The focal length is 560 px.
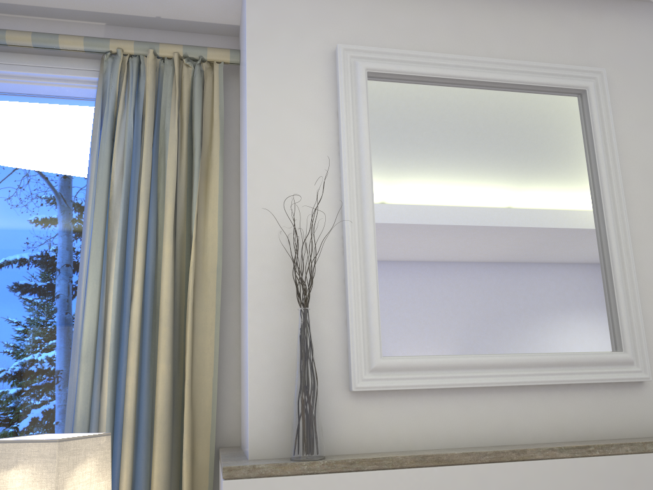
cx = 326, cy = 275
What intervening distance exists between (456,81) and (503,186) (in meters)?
0.33

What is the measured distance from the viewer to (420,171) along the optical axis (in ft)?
5.08

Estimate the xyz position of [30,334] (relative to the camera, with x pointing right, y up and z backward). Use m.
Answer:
(-0.89, -0.18, -1.71)

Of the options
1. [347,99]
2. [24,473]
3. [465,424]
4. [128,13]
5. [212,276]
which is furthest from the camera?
[128,13]

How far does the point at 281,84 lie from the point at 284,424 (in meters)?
0.89

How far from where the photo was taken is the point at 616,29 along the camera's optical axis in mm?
1805

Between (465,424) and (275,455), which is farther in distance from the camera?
(465,424)

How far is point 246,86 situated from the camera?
151cm

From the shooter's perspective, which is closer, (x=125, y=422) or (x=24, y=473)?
(x=24, y=473)

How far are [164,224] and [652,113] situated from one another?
1.54 m

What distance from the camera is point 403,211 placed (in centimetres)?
151

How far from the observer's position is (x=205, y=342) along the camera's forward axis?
1665 millimetres

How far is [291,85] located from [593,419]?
121cm

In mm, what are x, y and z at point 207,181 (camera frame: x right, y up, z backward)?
(-373, 294, -1770)

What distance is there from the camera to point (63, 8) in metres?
1.79

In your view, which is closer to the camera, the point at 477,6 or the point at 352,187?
the point at 352,187

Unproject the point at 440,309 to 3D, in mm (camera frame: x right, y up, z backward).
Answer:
(299, -88, -1475)

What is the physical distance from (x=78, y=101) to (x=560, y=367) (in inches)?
67.3

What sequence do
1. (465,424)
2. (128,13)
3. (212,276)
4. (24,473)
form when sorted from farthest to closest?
1. (128,13)
2. (212,276)
3. (465,424)
4. (24,473)

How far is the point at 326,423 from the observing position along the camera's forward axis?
4.48 ft

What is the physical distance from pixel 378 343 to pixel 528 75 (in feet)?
3.05

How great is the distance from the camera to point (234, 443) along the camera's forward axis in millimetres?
1682

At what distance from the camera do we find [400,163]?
154 cm
